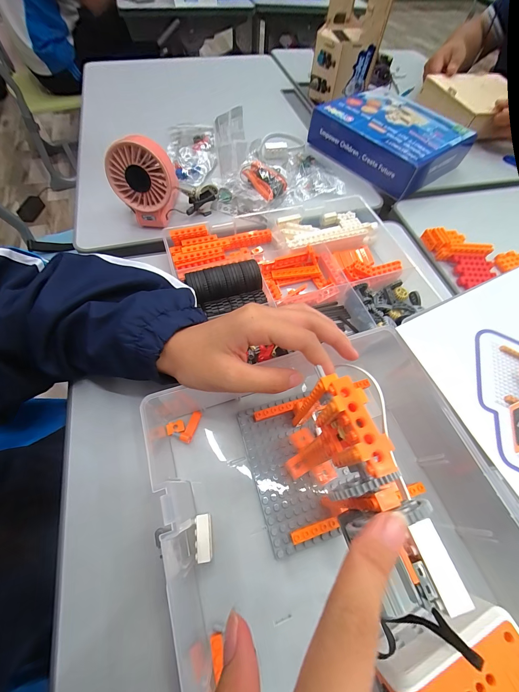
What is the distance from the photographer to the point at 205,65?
691 millimetres

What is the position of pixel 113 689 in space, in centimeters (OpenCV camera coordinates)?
(-9.7, 22.8, 17.9)

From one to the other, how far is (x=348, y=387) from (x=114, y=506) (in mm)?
228

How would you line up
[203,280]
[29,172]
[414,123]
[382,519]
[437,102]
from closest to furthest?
[382,519] → [203,280] → [414,123] → [437,102] → [29,172]

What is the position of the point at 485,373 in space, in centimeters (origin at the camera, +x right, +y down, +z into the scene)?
(18.7, 2.3, 22.3)

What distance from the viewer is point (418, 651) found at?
17.1 cm

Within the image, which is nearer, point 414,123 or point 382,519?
point 382,519

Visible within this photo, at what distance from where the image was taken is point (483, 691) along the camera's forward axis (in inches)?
6.13

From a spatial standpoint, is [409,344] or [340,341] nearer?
[340,341]

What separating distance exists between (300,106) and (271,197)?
55.3 cm

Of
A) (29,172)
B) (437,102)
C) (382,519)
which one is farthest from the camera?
(29,172)

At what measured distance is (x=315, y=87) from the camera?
62.1 centimetres

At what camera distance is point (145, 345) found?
0.207 meters

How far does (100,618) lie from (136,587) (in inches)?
1.08

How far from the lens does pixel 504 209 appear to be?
51.9 cm

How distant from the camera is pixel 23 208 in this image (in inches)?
44.99

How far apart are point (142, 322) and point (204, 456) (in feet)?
0.450

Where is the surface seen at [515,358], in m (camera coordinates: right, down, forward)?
(0.210, 0.010, 0.221)

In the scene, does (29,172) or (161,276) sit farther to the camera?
(29,172)

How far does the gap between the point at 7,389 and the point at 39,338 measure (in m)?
0.069

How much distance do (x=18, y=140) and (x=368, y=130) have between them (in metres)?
1.475

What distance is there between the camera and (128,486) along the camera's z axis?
241 mm

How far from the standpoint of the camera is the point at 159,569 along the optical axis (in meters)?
0.219
